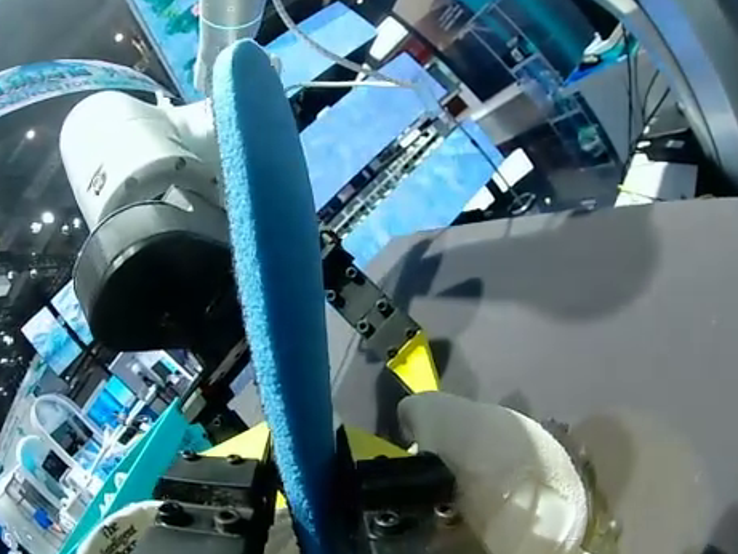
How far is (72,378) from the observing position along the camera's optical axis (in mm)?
4163

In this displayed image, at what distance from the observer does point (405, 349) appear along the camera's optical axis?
13.8 centimetres

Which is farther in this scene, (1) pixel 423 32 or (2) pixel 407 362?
(1) pixel 423 32

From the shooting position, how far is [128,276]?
101 mm

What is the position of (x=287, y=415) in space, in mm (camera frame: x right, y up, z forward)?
(-17, -30, 67)

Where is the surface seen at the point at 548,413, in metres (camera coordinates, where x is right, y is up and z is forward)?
(0.120, -0.085, 0.185)

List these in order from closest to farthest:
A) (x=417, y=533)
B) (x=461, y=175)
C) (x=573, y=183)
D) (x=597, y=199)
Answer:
(x=417, y=533) → (x=597, y=199) → (x=573, y=183) → (x=461, y=175)

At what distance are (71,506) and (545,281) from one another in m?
5.96

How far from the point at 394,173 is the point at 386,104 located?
54.7cm

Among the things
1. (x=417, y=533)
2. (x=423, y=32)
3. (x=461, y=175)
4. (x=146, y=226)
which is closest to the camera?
(x=417, y=533)

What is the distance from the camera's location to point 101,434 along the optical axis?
3545 millimetres

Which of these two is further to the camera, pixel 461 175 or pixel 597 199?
pixel 461 175

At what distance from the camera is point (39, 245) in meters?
4.04

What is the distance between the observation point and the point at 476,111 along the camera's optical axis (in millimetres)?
3723

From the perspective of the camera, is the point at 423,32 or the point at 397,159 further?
the point at 423,32

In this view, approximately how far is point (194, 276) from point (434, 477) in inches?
4.78

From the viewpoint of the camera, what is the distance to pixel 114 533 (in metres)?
0.07

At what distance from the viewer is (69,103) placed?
2.75 meters

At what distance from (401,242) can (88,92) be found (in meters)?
4.90

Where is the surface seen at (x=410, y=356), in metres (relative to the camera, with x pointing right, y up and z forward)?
(0.018, -0.032, 0.137)

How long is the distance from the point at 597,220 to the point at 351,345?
1.327ft

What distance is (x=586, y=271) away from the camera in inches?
9.97

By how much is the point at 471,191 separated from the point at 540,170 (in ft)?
2.27
